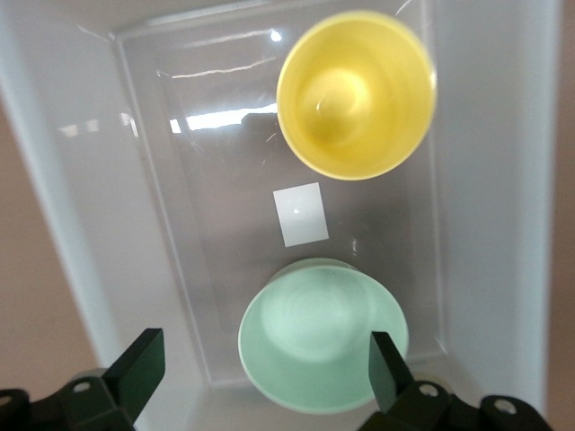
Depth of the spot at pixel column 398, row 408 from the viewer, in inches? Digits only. 3.8
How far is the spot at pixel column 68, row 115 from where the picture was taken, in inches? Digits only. 7.5
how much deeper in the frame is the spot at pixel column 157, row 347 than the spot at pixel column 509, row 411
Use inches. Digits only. 2.0
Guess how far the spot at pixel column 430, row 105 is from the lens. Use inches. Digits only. 6.6
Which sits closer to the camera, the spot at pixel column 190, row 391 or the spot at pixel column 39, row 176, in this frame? spot at pixel column 39, row 176
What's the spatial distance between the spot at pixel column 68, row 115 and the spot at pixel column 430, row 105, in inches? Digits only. 7.6
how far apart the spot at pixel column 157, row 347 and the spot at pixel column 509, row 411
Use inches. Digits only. 4.9
